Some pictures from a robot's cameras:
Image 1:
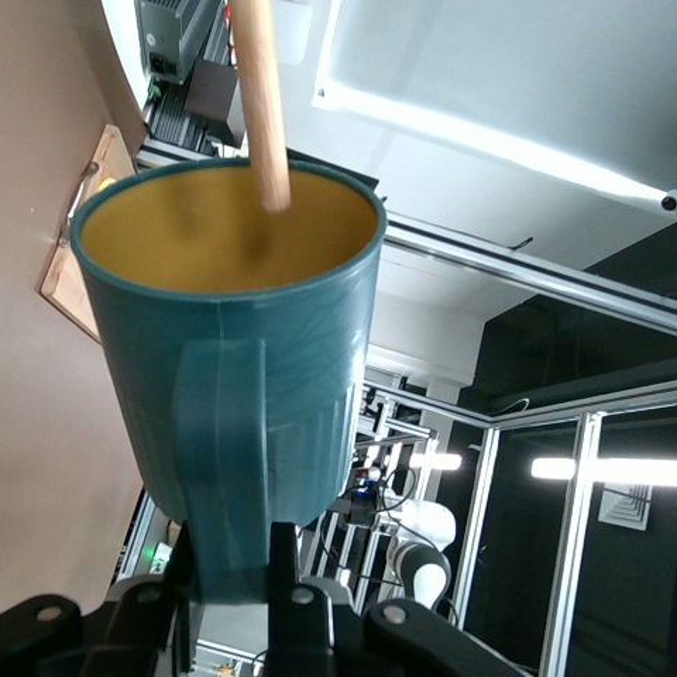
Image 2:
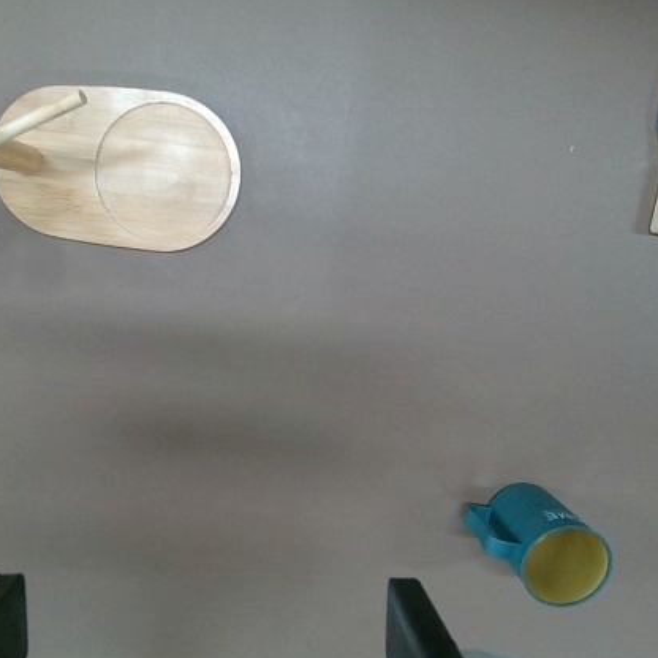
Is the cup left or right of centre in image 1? Left
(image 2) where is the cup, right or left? Right
